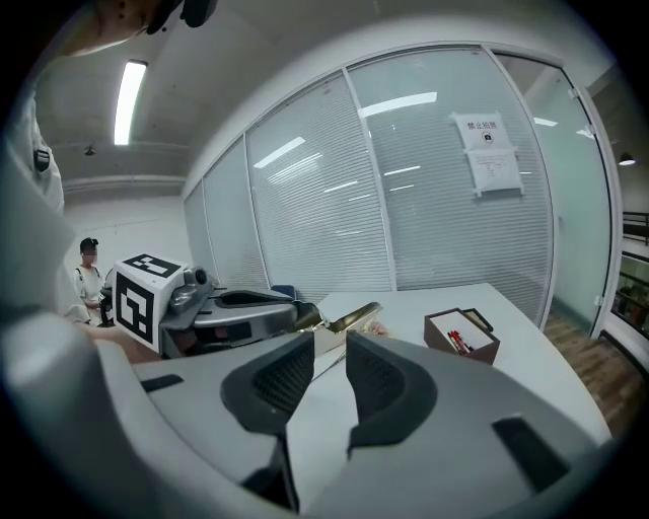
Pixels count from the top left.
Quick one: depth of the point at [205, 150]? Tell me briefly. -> 164.3 centimetres from the camera.
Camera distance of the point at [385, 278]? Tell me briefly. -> Maybe 92.3 centimetres.
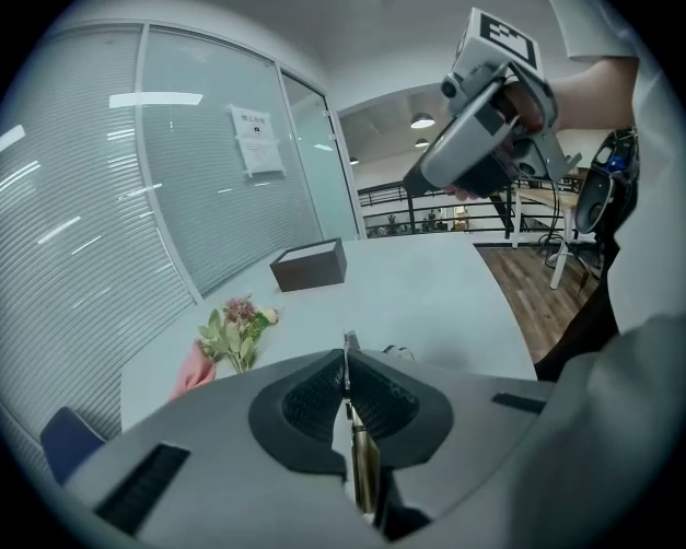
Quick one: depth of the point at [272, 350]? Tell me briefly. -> 29.6 centimetres from the camera.
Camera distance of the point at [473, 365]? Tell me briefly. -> Maybe 17.3 centimetres.
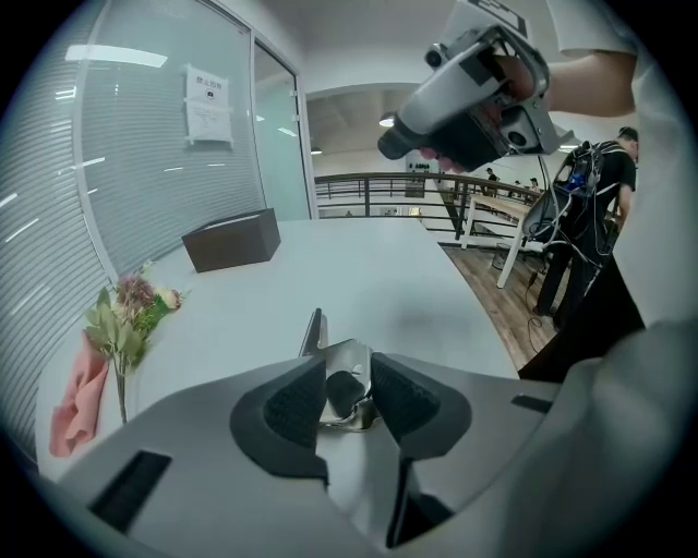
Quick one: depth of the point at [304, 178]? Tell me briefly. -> 196.2 centimetres from the camera.
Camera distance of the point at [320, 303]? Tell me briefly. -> Maybe 21.8 centimetres.
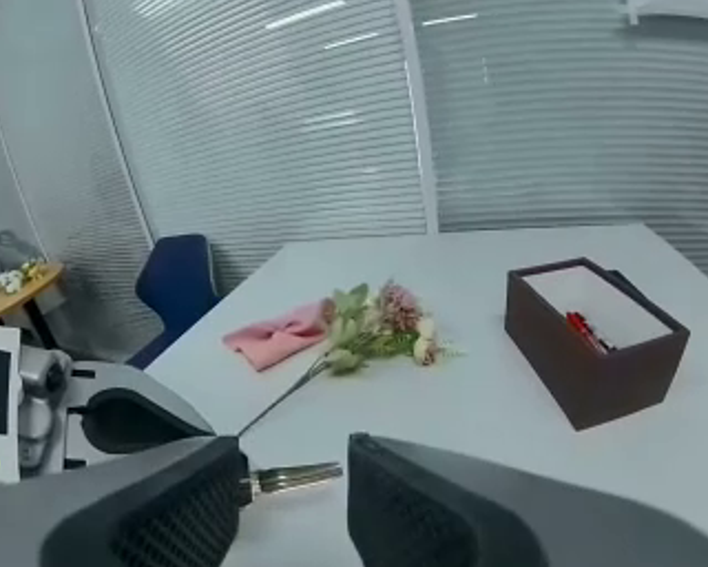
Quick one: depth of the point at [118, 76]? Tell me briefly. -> 93.2 centimetres from the camera.
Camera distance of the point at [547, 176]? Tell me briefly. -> Maybe 80.2 centimetres.
